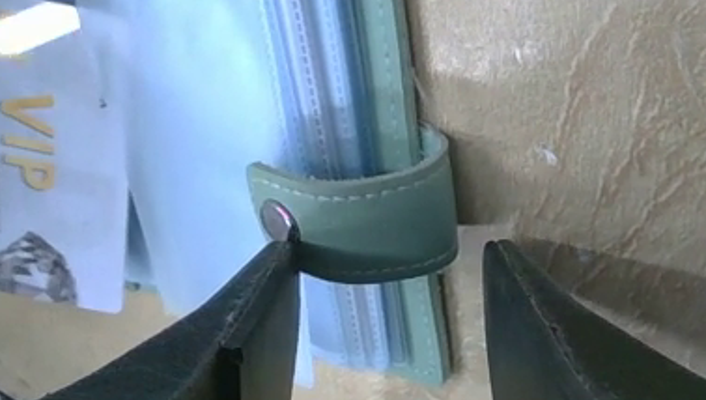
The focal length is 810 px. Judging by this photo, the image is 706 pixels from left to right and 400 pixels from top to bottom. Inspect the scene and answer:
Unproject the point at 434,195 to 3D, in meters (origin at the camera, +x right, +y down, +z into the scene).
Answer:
(0.015, -0.001, 0.145)

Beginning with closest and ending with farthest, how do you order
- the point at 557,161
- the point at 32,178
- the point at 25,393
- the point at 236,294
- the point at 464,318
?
the point at 236,294, the point at 557,161, the point at 464,318, the point at 32,178, the point at 25,393

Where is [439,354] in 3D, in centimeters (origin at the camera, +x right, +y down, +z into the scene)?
(1.9, 3.2, 17.2)

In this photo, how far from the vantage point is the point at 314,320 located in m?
0.181

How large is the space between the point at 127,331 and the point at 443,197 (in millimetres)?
163

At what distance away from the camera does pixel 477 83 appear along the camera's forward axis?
13.8 centimetres

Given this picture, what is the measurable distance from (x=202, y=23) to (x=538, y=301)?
0.285ft

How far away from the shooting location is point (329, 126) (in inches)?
5.89

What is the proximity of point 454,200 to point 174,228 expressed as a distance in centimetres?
7.0

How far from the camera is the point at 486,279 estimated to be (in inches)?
5.43

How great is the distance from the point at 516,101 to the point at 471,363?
6.5 centimetres

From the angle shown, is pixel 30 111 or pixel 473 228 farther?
pixel 30 111

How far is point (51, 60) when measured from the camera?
177mm

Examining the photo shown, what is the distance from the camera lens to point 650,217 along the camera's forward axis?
12.9 centimetres

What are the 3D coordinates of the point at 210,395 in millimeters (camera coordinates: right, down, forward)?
(-14, 19, 83)

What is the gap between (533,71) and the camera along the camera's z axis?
130mm

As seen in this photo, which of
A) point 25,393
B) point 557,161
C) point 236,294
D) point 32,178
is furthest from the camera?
point 25,393

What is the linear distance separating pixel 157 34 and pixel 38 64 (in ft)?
0.104

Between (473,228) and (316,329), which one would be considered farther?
(316,329)

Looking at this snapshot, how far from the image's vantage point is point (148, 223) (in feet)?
0.638

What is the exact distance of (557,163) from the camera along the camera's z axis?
0.445 feet

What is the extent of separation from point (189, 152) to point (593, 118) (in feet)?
0.285

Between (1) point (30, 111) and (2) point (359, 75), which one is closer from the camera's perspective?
(2) point (359, 75)
